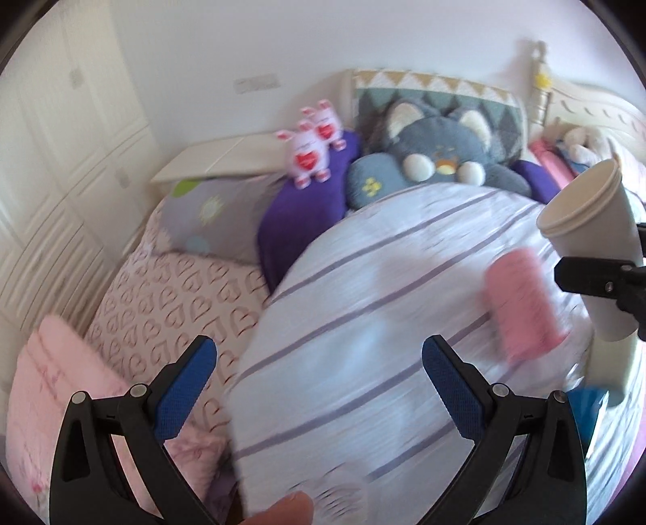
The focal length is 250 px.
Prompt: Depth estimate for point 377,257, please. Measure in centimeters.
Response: 26.0 cm

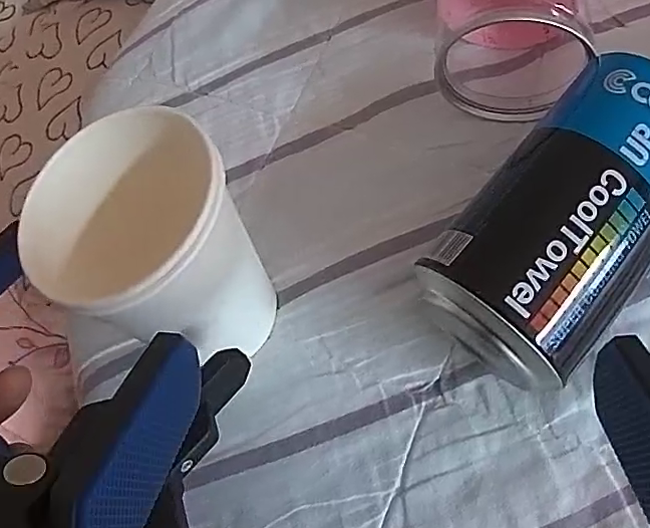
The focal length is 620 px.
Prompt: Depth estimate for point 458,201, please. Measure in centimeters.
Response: 25.3 cm

